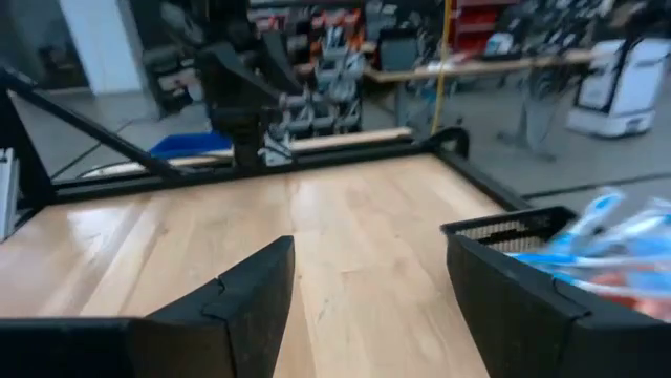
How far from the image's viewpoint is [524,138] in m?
2.834

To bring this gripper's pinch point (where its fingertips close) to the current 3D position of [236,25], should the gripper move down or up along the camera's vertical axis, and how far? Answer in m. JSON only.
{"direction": "up", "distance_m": 0.183}

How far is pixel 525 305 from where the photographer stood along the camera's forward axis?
0.069 meters

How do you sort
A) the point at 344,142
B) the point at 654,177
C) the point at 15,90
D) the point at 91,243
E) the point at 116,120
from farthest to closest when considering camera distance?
the point at 116,120 → the point at 654,177 → the point at 344,142 → the point at 15,90 → the point at 91,243

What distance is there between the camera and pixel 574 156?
8.810ft

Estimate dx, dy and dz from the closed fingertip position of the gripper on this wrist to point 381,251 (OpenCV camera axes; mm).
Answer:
(44, 56, 314)

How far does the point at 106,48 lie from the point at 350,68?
3.904 meters

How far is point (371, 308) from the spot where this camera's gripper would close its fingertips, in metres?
0.254

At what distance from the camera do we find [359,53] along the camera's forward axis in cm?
213.7

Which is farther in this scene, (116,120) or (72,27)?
(72,27)

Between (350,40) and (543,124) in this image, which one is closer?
(350,40)

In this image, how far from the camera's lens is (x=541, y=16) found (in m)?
3.232

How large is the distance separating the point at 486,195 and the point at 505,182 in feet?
6.808

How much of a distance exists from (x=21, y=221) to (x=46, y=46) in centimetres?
533.4

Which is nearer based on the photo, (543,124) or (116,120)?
(543,124)

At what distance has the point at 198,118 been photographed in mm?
2632

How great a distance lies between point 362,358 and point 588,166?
9.540ft

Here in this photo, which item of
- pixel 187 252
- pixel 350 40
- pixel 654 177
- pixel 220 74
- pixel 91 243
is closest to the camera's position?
pixel 220 74

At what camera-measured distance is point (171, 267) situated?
16.53 inches

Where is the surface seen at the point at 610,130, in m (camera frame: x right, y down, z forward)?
(2.426, -0.536, 2.983)

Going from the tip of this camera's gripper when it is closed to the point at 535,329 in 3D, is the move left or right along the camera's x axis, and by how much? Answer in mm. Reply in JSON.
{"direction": "right", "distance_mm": 28}

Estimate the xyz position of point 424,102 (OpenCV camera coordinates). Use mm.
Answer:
(1024, -1043, 3996)

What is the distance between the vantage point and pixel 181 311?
0.198 feet

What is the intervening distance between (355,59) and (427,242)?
193.0cm

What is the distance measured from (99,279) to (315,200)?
0.306 m

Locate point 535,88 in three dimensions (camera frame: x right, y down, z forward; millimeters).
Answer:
(1599, -826, 2723)

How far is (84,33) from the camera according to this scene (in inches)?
166.72
